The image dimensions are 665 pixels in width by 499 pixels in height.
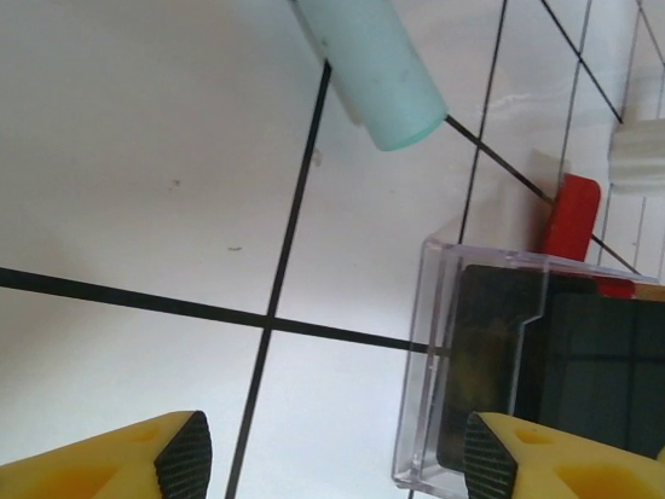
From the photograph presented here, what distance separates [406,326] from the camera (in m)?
0.199

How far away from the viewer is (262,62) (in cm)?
14.1

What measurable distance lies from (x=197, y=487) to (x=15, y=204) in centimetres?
7.0

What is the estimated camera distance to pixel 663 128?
1.130 ft

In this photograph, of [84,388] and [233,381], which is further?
[233,381]

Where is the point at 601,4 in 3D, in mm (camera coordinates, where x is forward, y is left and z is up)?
(330, -185, 169)

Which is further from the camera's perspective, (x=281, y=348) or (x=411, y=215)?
(x=411, y=215)

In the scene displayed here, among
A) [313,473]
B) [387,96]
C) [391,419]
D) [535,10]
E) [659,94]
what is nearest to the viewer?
[387,96]

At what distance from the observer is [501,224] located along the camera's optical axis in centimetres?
25.1

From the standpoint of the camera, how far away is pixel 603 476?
0.069 metres

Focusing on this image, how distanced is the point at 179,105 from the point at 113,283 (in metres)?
0.048

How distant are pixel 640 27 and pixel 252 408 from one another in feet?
1.444

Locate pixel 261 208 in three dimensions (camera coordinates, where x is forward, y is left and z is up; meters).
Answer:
(0.145, 0.021, 0.012)

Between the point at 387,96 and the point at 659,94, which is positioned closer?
the point at 387,96

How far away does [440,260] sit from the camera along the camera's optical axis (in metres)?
0.213

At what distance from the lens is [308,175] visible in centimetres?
15.6

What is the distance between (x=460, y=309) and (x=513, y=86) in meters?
0.124

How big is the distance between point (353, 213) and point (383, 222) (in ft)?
0.057

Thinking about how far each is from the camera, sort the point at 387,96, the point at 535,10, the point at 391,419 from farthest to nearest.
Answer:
the point at 535,10, the point at 391,419, the point at 387,96

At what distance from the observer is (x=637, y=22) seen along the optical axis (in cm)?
38.9

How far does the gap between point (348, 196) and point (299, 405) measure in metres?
0.074

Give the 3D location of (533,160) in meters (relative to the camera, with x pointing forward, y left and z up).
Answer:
(0.272, -0.114, 0.051)

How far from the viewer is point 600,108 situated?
1.126 ft
